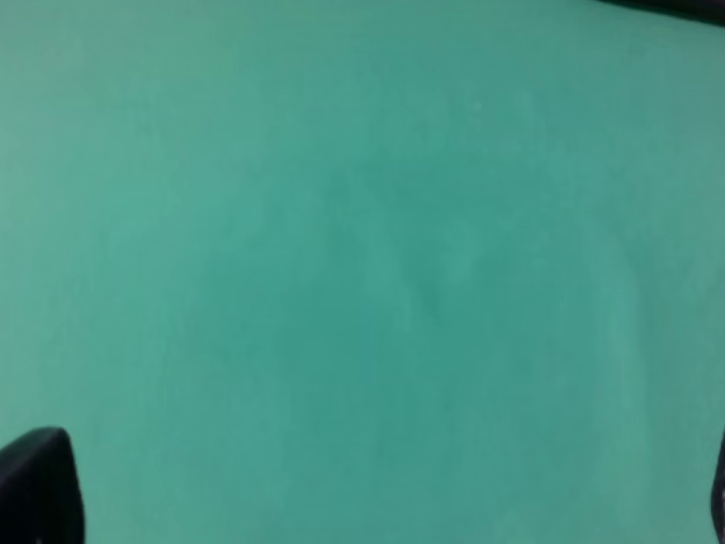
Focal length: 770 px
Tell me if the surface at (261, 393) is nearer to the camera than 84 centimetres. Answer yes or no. Yes.
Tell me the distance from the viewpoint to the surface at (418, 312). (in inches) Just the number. 16.0
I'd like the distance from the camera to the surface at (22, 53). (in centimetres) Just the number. 52.0
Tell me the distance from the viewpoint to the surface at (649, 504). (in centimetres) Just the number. 34.7
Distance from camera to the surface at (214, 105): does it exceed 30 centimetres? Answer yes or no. Yes.
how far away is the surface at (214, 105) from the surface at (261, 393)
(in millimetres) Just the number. 214
